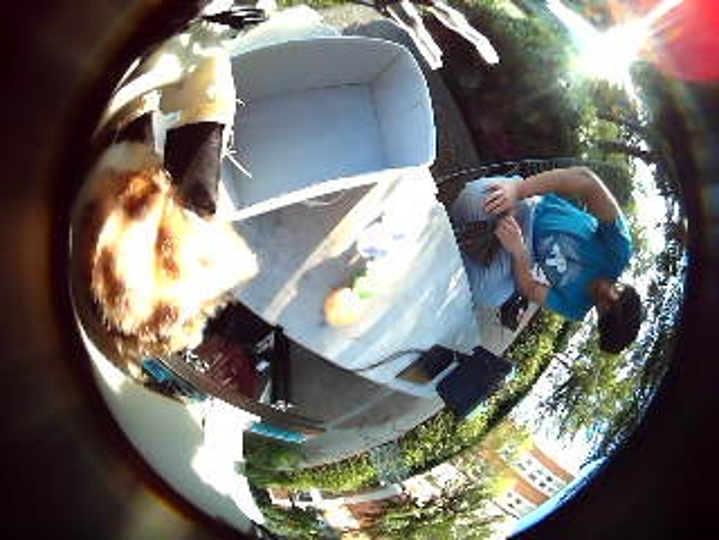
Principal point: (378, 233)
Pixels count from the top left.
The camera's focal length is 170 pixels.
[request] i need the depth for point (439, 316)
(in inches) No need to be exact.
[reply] approx. 25 in
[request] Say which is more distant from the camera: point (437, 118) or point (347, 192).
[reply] point (437, 118)
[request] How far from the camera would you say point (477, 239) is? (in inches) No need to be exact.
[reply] approx. 44 in
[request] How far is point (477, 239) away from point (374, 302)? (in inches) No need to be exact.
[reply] approx. 40 in
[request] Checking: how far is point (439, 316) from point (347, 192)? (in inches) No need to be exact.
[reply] approx. 23 in
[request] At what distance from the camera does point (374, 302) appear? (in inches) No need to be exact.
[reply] approx. 19 in
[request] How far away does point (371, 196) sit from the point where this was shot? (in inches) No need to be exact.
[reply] approx. 15 in
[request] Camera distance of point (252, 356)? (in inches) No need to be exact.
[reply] approx. 20 in
